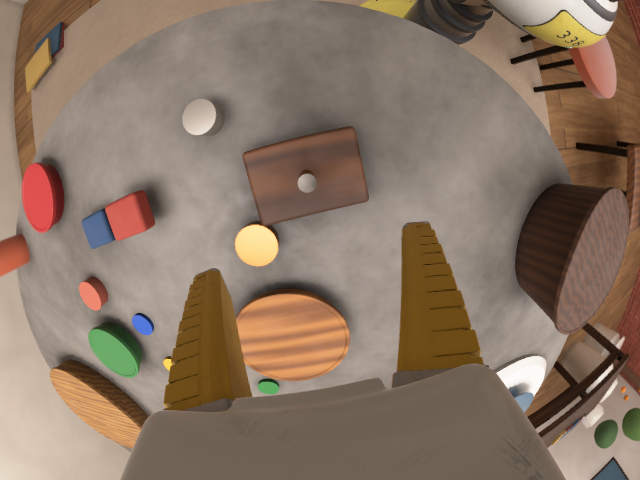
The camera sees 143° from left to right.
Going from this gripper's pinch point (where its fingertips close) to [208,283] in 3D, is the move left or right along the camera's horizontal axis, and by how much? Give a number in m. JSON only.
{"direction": "left", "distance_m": 0.060}

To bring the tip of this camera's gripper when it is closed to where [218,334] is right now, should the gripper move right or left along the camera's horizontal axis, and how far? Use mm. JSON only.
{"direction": "left", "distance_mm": 36}

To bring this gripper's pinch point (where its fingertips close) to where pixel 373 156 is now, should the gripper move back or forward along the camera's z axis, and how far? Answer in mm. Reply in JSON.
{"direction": "forward", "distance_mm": 132}

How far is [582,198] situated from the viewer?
23.3 centimetres

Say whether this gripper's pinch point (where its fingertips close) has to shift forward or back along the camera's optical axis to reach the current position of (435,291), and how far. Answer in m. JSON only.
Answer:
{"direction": "back", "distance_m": 0.083}

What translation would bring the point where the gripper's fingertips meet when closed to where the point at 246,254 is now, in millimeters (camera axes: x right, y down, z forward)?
(-87, 1, 143)

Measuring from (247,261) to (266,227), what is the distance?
0.168ft

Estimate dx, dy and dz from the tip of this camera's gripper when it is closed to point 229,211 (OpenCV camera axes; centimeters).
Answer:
(-11.0, -5.3, 14.4)

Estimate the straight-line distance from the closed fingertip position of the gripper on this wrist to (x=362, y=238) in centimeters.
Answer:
17.8

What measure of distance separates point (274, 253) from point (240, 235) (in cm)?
4.7

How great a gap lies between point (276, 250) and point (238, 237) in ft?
0.163

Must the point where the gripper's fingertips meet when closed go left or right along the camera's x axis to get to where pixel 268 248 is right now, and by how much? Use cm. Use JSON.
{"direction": "left", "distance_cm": 5.8}

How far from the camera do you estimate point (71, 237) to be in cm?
30.2

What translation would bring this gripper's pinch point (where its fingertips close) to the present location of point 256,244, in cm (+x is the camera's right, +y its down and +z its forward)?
(-7.3, -1.1, 13.9)

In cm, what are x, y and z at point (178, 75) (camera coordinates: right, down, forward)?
(-18.2, -21.1, 24.7)

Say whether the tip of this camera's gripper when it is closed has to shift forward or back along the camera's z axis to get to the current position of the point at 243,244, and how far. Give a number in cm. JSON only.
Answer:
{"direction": "forward", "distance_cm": 13.8}

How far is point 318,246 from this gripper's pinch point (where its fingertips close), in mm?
166

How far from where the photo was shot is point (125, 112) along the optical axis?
25.3cm

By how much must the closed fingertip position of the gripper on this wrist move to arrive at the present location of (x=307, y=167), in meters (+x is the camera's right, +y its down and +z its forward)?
(-0.009, -0.096, 0.106)

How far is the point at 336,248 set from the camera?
1.103ft
